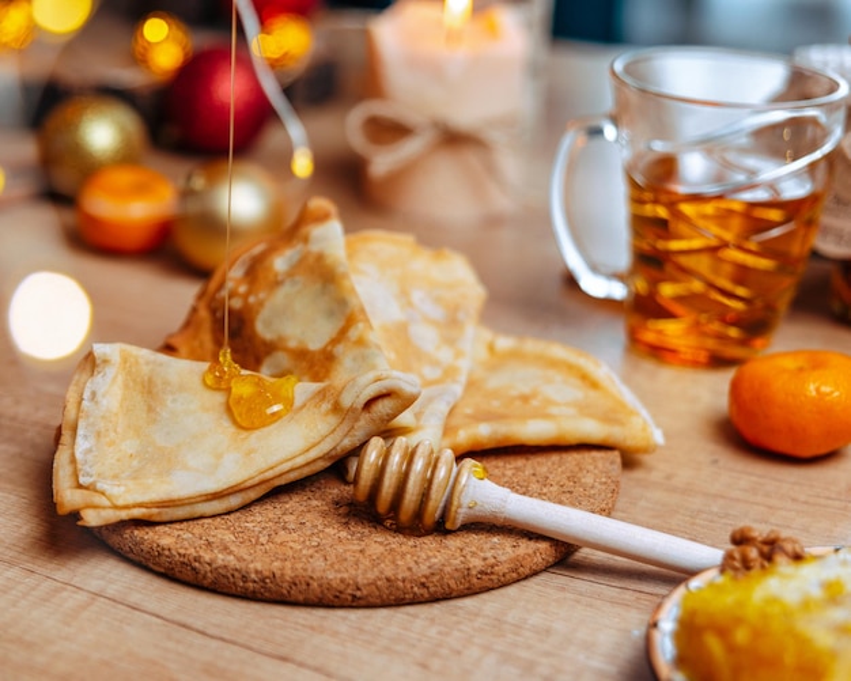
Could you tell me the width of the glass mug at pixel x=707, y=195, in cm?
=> Roughly 11 cm.
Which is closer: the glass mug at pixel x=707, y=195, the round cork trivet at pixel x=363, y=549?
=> The round cork trivet.
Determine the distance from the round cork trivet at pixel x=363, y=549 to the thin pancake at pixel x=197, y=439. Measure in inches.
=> Roughly 3 in.
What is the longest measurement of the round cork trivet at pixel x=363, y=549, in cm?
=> Roughly 16 cm.
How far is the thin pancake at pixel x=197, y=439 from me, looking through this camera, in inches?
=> Roughly 22 in.
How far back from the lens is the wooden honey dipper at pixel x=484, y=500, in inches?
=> Roughly 21 in.
